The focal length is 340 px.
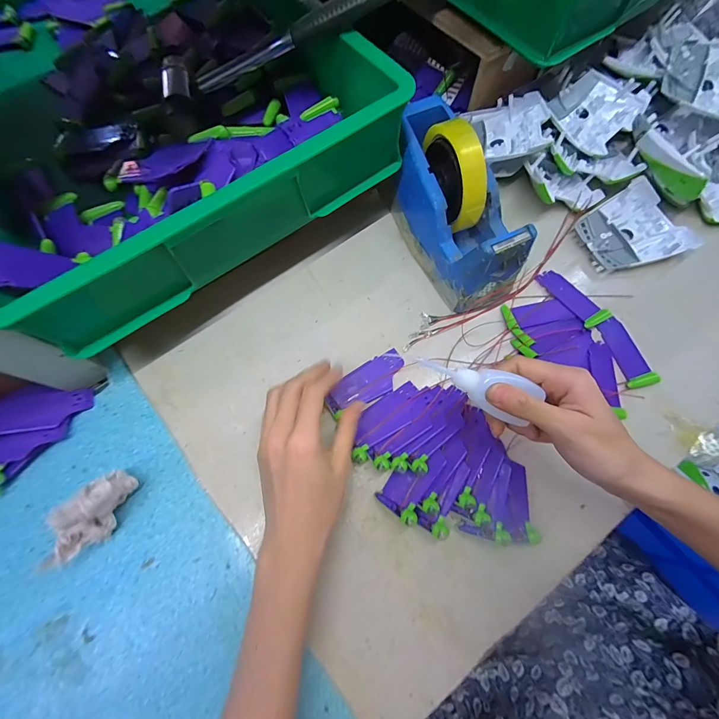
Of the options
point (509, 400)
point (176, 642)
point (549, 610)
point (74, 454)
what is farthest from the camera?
point (549, 610)

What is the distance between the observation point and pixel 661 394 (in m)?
0.33

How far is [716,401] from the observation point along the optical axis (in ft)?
1.08

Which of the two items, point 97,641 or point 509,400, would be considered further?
point 97,641

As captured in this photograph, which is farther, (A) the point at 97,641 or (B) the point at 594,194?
(B) the point at 594,194

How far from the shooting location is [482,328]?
1.176ft

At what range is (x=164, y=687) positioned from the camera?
263 millimetres

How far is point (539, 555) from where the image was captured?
0.947 feet

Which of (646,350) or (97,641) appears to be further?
(646,350)

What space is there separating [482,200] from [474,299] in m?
0.09

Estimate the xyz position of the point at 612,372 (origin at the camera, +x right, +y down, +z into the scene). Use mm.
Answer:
(258, 13, 342)

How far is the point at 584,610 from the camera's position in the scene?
365 mm

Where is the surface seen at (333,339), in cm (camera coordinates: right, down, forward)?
(-2.8, -2.1, 35.8)

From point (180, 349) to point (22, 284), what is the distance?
0.441 feet

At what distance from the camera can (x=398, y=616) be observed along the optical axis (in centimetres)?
28.0

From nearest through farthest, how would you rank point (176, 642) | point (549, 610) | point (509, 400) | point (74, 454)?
1. point (509, 400)
2. point (176, 642)
3. point (74, 454)
4. point (549, 610)

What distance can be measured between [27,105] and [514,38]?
559 mm

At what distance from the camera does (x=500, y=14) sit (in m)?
0.35

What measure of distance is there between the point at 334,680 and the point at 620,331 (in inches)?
16.46

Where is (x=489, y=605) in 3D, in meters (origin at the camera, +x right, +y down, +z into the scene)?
(0.109, 0.206, 0.280)

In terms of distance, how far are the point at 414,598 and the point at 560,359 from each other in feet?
0.85

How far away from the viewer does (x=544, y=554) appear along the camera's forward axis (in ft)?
0.95

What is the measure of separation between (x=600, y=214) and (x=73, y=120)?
59.6 centimetres
